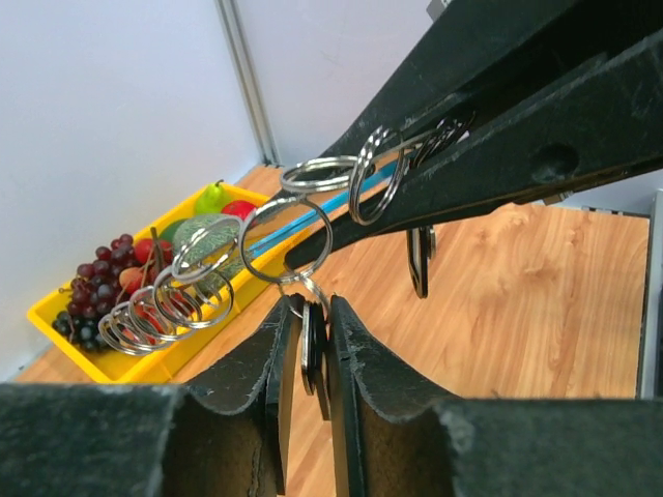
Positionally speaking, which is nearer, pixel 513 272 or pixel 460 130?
pixel 460 130

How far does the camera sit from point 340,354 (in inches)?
3.76

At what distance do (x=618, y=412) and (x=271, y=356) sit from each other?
6.8cm

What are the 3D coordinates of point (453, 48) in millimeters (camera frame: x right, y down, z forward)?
(26, -43, 97)

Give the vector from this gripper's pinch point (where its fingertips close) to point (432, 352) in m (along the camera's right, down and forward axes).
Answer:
(0.124, 0.103, 0.377)

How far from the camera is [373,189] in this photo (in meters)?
0.12

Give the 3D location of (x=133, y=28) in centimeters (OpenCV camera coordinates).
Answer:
(-30.9, -34.3, 68.4)

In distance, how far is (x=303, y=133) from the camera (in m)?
0.94

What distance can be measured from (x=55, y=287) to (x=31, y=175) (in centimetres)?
16.9

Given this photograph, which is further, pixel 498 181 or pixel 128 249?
pixel 128 249

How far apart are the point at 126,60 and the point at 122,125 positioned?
0.329ft

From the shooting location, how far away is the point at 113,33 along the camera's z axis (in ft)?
2.16

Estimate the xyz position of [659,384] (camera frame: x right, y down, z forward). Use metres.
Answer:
(0.323, 0.134, 0.447)

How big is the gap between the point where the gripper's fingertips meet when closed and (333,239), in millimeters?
34

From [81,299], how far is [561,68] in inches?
24.67

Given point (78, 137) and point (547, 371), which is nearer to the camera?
point (547, 371)

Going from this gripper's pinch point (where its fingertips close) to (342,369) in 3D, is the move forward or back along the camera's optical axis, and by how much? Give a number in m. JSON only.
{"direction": "back", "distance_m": 0.060}

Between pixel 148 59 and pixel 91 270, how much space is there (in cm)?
36.1

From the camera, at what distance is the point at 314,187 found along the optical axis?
110 mm

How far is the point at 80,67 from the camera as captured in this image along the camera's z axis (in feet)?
2.06

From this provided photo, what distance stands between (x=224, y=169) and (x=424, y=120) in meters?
0.86

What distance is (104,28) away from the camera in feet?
2.12

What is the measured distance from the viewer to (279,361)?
3.57 inches

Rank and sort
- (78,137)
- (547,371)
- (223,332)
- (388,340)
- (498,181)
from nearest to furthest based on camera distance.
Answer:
1. (498,181)
2. (547,371)
3. (388,340)
4. (223,332)
5. (78,137)

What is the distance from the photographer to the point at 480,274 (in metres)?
0.61

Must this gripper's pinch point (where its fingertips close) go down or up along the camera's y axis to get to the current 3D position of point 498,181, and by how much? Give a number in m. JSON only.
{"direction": "up", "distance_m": 0.034}

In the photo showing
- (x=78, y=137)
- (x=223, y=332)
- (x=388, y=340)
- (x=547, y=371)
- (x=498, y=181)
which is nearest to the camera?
(x=498, y=181)
